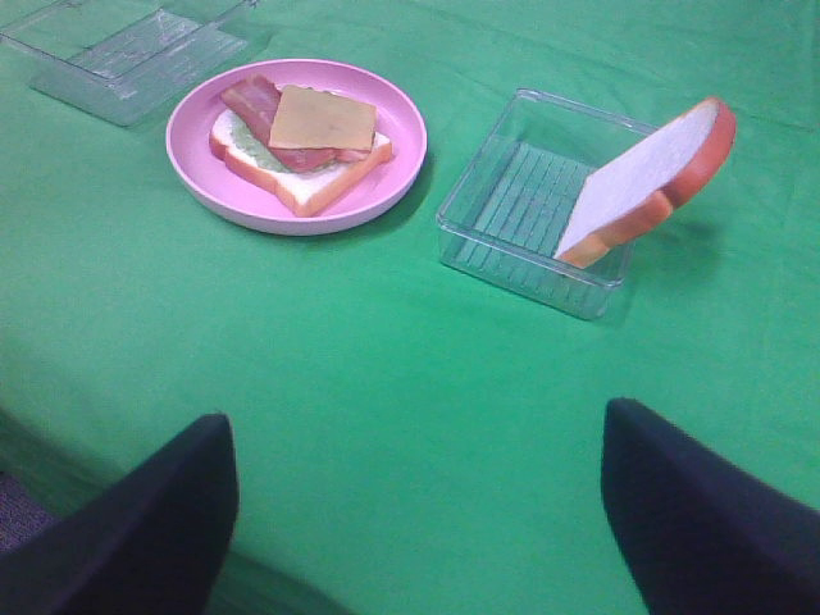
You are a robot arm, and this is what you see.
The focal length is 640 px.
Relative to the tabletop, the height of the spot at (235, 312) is 0 mm.
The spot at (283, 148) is 34 mm above the tabletop.
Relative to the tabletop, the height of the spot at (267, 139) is 33 mm.
